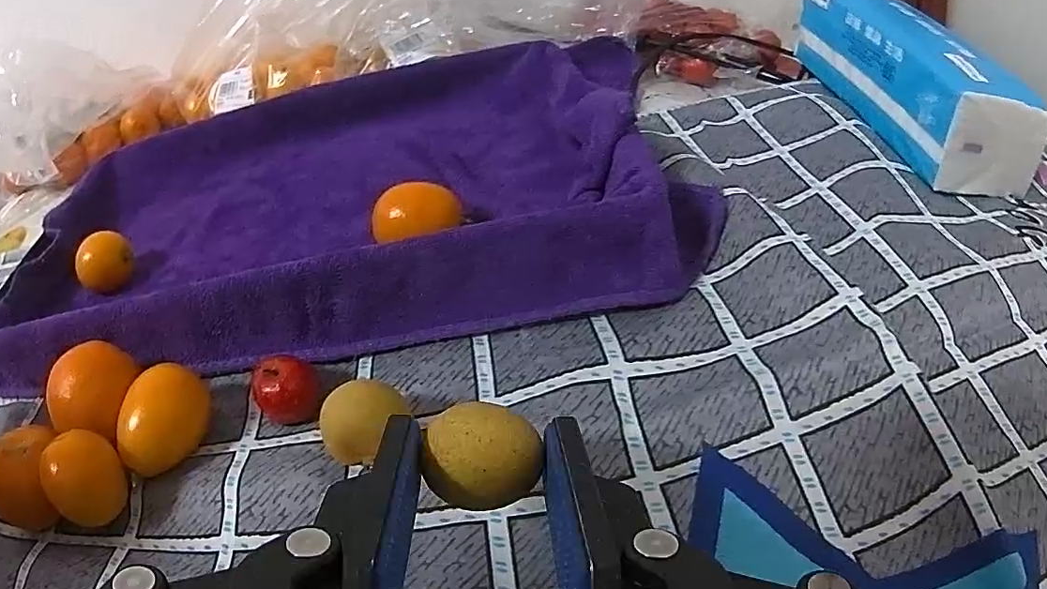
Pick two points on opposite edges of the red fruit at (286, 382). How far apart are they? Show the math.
True size ≈ 2.3 cm
Opposite edges: (286, 356), (286, 425)
Size in pixels = 425 − 356 = 69 px
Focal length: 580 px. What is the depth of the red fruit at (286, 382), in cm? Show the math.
Depth = focal length × true size ÷ size in pixels = 580 × 2.3 ÷ 69 = 19.3 cm
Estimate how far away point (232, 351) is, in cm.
20.1
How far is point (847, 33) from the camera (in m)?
0.253
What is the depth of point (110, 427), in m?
0.167
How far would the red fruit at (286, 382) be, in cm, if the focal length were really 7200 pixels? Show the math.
Depth = focal length × true size ÷ size in pixels = 7200 × 2.3 ÷ 69 = 240.0 cm
